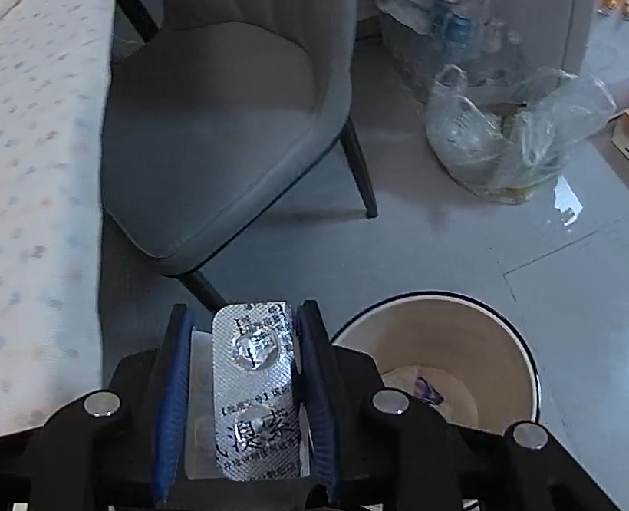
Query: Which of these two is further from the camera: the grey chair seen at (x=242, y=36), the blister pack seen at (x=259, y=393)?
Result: The grey chair.
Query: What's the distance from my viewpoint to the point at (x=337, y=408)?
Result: About 8.4 centimetres.
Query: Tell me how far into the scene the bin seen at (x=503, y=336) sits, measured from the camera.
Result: About 47.0 centimetres.
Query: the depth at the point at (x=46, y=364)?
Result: About 18.7 centimetres.
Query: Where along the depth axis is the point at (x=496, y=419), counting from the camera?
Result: About 53.3 centimetres.
